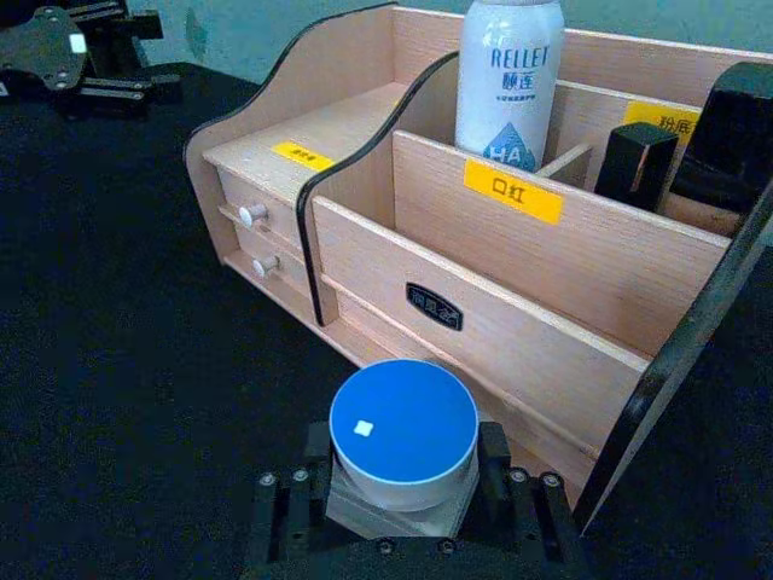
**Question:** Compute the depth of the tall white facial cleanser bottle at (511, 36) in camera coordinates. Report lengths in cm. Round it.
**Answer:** around 19 cm

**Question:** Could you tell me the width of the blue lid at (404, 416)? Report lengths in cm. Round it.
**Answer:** around 5 cm

